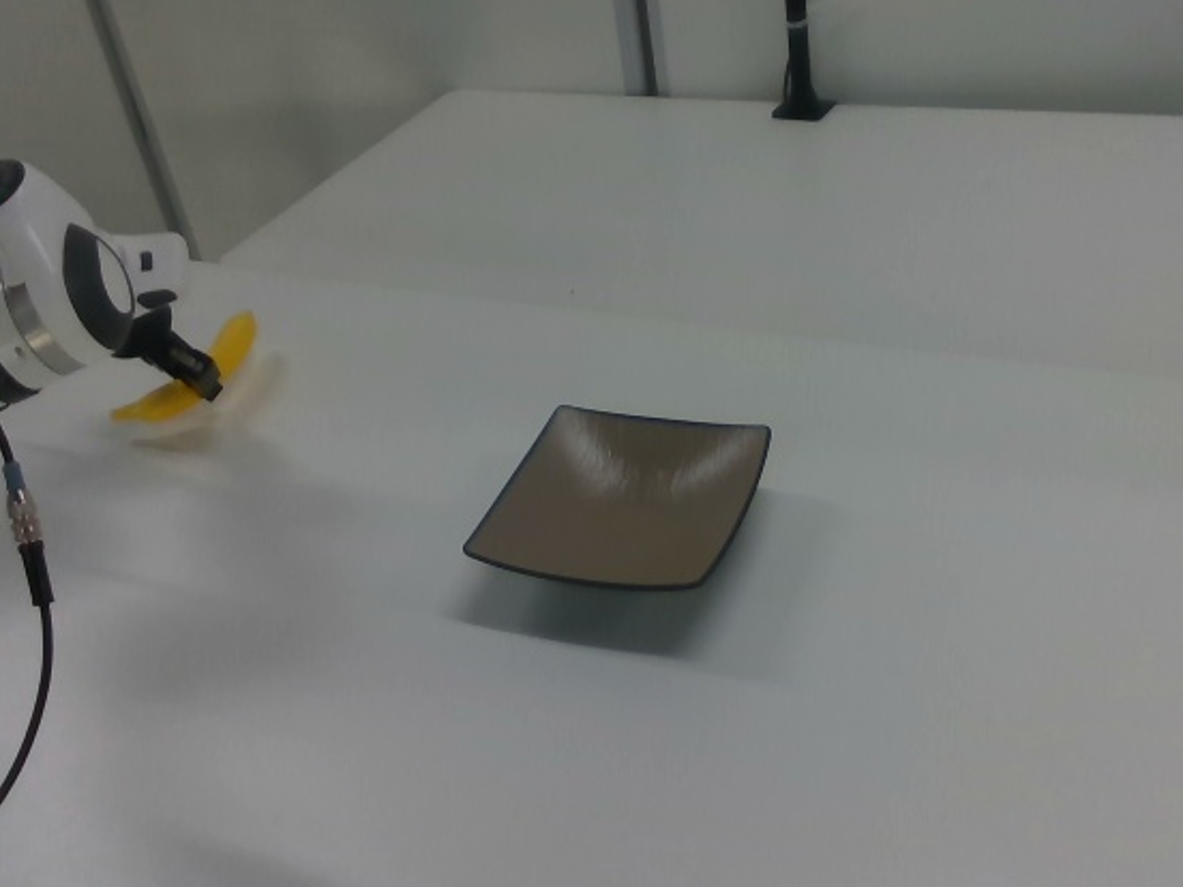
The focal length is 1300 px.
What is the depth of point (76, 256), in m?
1.060
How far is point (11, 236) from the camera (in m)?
1.042
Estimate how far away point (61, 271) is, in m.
1.043
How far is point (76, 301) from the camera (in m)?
1.038
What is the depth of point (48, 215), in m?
1.066
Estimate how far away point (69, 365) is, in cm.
106.3
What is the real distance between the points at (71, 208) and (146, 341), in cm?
16.6
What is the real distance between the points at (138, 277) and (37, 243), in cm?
12.8
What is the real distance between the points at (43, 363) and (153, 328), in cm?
18.0
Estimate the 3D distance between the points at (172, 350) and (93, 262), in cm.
20.7
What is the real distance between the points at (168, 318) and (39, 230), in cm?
20.5
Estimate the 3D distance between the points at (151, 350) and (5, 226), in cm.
22.3
